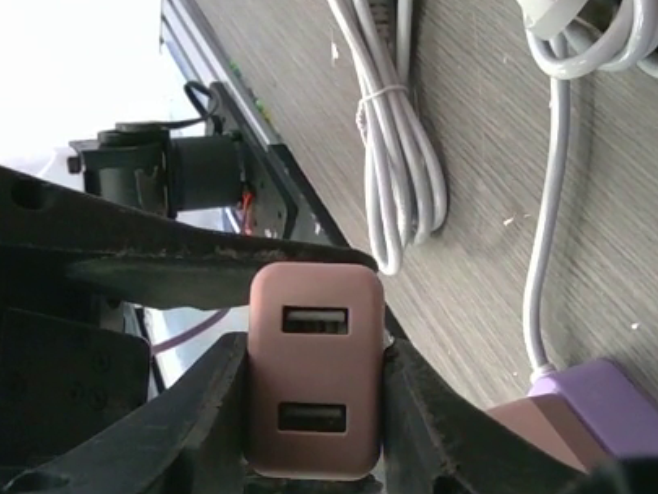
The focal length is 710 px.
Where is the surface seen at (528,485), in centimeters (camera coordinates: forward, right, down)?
(7.0, 2.0, 2.4)

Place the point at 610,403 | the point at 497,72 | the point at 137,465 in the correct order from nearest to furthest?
the point at 137,465 → the point at 610,403 → the point at 497,72

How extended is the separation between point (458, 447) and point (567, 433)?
0.178 meters

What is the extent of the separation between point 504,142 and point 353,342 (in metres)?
0.212

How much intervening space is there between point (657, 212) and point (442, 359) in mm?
164

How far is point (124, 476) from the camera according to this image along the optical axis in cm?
7.3

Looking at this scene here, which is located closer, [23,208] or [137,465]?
[137,465]

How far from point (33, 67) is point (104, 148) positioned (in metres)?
0.352

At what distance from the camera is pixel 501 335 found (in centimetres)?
33.6

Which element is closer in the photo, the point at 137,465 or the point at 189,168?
the point at 137,465

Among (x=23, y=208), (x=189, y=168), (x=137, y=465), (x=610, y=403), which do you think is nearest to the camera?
(x=137, y=465)

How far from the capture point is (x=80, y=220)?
0.157m

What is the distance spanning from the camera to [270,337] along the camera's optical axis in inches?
5.04

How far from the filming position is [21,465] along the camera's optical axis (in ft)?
0.549

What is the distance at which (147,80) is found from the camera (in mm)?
868

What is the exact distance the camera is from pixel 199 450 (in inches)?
3.63

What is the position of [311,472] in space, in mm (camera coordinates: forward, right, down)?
(122, -3, 40)

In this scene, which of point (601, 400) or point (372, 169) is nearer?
point (601, 400)

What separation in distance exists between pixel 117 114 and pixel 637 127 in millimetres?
741

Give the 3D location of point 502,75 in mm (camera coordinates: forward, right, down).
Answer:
(313, 77, -76)

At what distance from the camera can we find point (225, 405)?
0.111 meters

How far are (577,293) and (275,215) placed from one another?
0.304m

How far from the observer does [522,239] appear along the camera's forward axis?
314 mm
